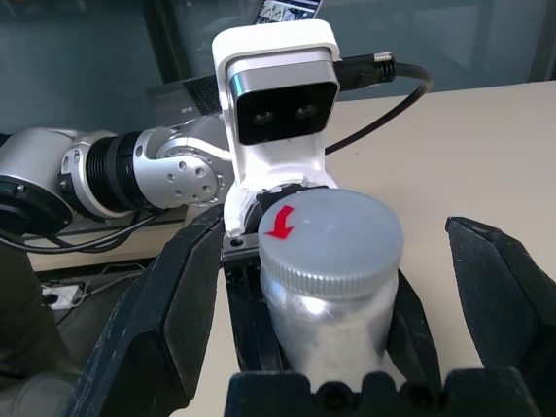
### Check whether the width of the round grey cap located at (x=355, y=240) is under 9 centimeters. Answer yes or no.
Yes.

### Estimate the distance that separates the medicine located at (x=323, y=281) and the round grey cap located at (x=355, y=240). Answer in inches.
0.8 inches.

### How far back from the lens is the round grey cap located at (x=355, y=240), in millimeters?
135 millimeters.

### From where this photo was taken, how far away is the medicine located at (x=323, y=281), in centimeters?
12.4 centimeters.

